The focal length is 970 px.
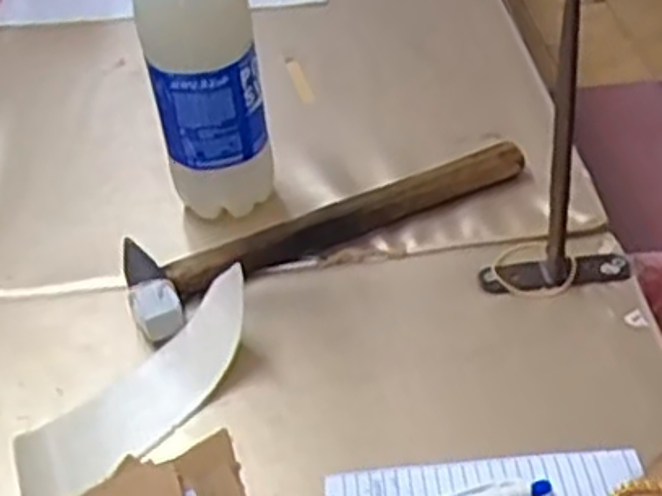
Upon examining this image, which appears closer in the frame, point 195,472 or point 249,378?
point 195,472

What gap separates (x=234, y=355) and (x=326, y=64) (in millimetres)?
343

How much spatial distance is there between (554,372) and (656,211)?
1289 millimetres

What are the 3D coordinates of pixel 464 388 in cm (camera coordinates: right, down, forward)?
(6.7, 7.0, 49.0)

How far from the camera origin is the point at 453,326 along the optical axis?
1.697 ft

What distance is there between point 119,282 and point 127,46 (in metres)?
0.28

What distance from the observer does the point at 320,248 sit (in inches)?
22.29

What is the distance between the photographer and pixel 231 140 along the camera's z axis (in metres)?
0.56

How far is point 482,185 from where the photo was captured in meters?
0.59

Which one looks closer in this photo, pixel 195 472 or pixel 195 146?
pixel 195 472

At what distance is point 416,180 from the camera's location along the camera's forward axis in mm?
585

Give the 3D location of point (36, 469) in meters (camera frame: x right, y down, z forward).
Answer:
(-0.133, 0.100, 0.435)

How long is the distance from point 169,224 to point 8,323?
0.12 m

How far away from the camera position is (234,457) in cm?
46.0

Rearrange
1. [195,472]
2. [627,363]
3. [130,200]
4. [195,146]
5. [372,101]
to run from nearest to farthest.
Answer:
[195,472]
[627,363]
[195,146]
[130,200]
[372,101]

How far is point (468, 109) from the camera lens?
69.0 centimetres

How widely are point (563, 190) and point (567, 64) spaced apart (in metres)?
0.07

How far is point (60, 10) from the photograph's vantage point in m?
0.84

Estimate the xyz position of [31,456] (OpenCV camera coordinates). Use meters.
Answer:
(-0.136, 0.095, 0.439)

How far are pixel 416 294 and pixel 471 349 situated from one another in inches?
1.99

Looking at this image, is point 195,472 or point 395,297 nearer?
point 195,472

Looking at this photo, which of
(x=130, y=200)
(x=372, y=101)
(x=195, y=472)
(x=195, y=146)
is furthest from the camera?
(x=372, y=101)

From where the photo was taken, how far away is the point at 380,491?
436 mm
